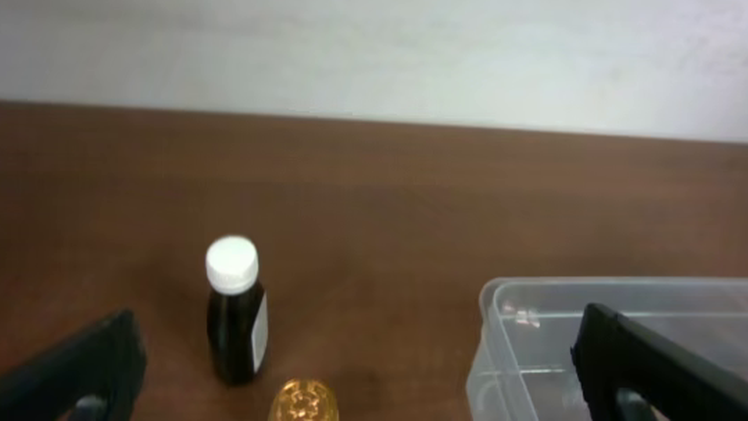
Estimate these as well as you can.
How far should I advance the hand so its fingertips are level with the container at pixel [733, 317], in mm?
180 millimeters
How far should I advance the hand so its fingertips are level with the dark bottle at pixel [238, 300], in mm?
138 millimeters
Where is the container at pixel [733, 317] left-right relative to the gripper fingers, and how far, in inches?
Right by 10.9 inches
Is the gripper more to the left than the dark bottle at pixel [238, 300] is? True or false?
False
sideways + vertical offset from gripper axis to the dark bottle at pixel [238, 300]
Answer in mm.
Left by 75 millimeters, down by 116 millimeters
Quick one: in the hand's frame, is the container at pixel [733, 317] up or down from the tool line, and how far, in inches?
Down by 6.7 inches
